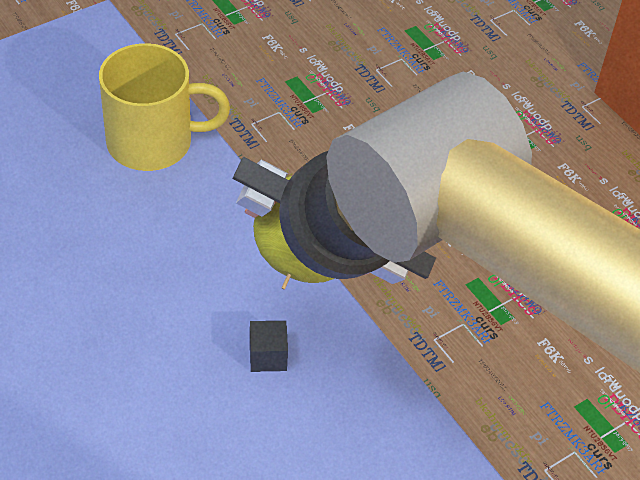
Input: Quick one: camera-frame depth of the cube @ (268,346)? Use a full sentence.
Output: The cube @ (268,346) is at a depth of 3.5 ft.
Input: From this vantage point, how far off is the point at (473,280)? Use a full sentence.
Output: The point at (473,280) is at a depth of 6.7 ft.
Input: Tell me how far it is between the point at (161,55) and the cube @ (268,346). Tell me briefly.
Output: Straight-line distance, the point at (161,55) to the cube @ (268,346): 1.0 ft.
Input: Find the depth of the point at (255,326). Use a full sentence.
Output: Along the camera's viewing axis, the point at (255,326) is 3.5 ft out.
